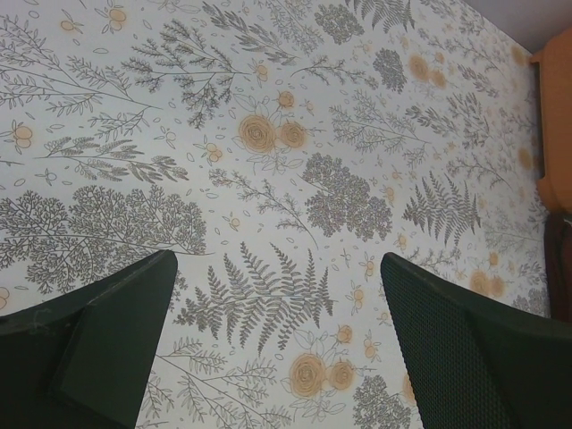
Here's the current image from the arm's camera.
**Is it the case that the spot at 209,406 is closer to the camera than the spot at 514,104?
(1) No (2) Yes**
2

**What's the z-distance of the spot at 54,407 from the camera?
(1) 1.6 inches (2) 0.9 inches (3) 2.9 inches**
3

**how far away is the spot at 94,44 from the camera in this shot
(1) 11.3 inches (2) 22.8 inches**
1

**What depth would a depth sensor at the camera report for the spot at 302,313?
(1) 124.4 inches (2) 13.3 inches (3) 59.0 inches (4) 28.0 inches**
2

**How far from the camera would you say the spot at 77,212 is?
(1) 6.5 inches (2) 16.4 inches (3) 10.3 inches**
3

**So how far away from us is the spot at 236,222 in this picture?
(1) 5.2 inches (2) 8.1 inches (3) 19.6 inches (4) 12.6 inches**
4

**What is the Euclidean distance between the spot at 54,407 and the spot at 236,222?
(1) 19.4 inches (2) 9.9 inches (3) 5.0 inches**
2

